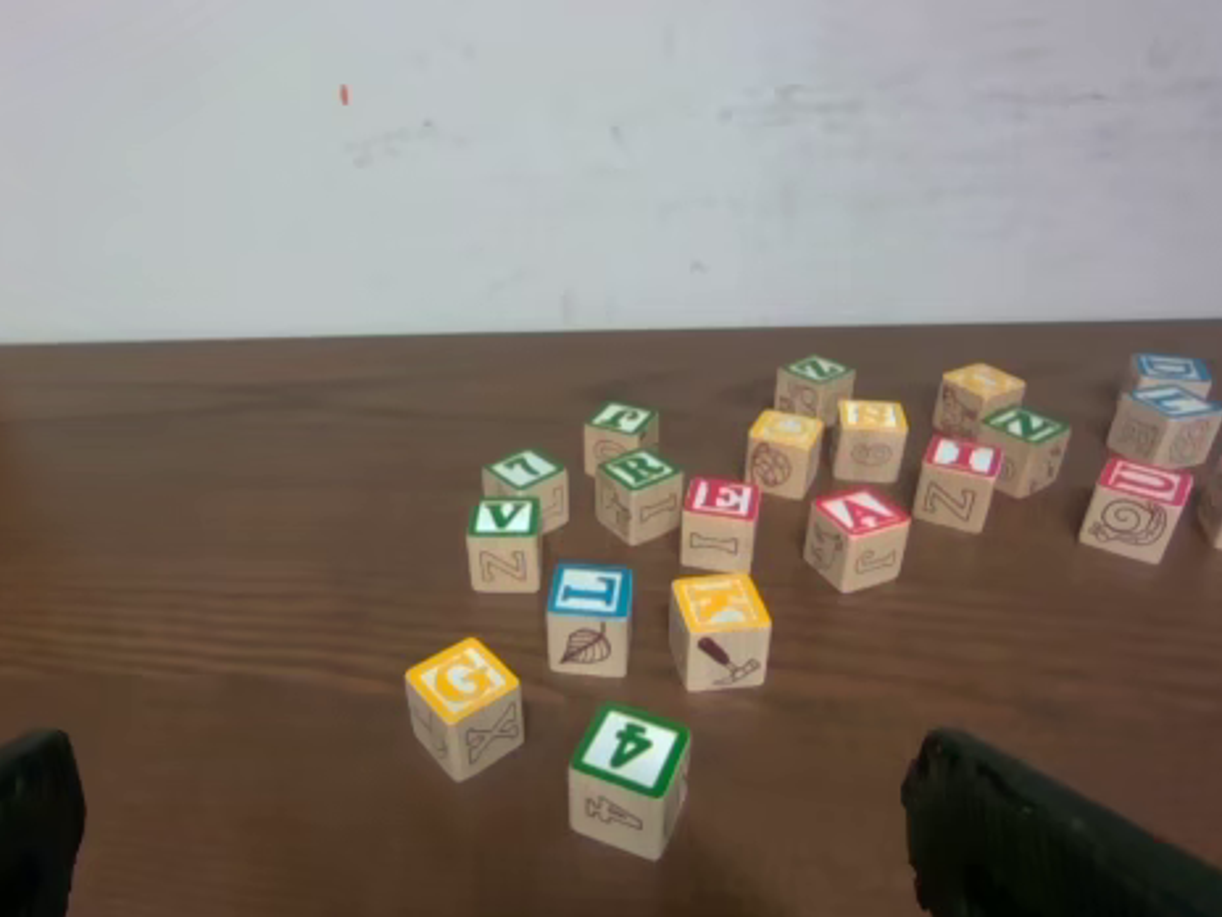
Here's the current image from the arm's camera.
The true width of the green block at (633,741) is 2.9 cm.
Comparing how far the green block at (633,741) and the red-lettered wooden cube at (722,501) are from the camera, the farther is the red-lettered wooden cube.
